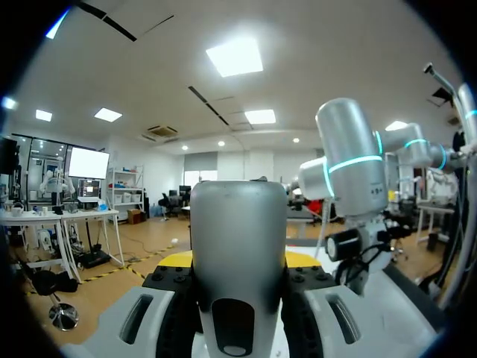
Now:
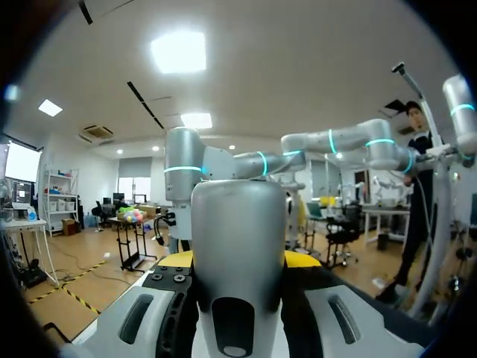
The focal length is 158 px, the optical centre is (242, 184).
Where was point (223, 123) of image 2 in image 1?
[286, 118]
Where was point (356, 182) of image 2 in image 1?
[414, 176]
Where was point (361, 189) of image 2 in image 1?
[418, 184]
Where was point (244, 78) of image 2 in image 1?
[300, 76]
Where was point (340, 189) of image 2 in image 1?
[399, 183]
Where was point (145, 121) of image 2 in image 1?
[210, 120]
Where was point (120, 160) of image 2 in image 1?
[185, 156]
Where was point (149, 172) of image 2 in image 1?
[215, 166]
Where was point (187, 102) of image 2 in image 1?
[249, 101]
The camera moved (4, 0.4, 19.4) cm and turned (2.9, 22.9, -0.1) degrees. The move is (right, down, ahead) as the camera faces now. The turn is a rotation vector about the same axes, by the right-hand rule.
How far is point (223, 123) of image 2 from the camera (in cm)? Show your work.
In image 1: (286, 118)
Lens distortion: too large to triangulate
Estimated depth ≈ 323.9 cm
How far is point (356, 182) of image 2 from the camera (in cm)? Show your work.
In image 1: (414, 176)
Lens distortion: too large to triangulate
Estimated depth ≈ 448.1 cm
